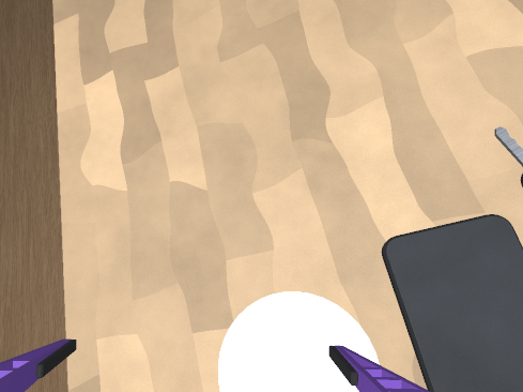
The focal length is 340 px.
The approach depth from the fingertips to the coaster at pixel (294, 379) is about 5.0 cm.
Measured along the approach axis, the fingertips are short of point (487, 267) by 3.7 cm.
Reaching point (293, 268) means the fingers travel 5.2 cm right, 2.5 cm up and 6.9 cm forward.
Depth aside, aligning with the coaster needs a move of 4.9 cm right and 3.6 cm down.
